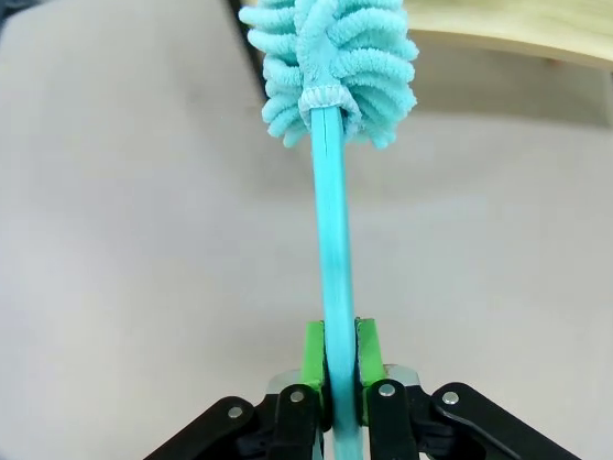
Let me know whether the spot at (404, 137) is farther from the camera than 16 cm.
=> Yes
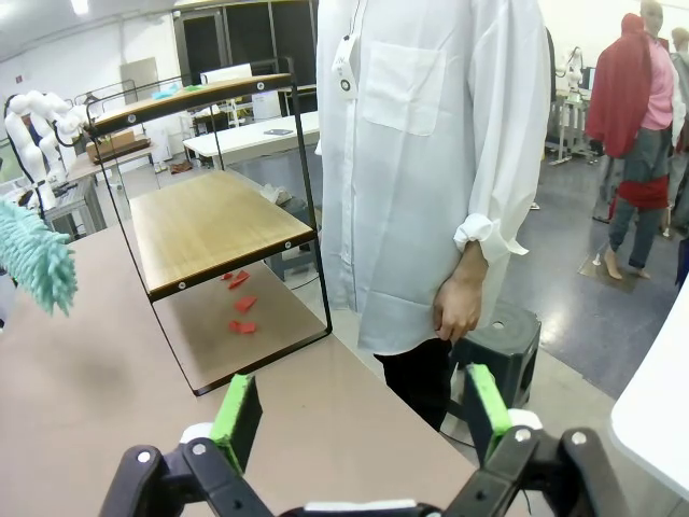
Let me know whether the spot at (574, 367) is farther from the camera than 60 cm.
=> Yes
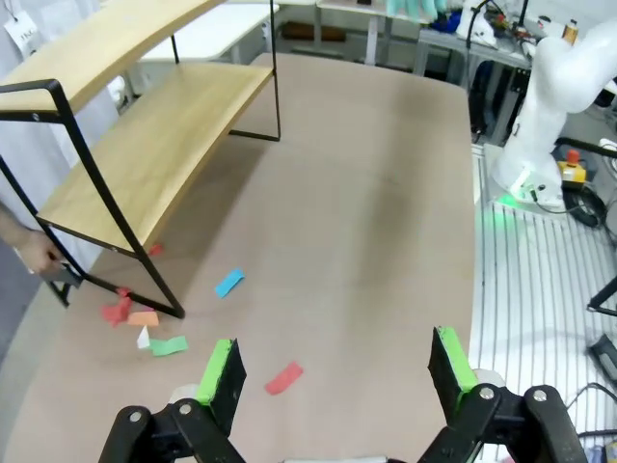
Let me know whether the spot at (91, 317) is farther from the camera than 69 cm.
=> No
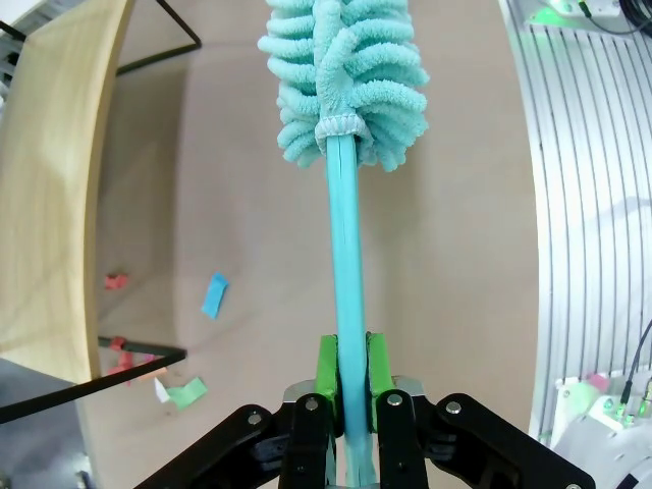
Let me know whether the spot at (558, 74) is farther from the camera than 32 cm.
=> Yes
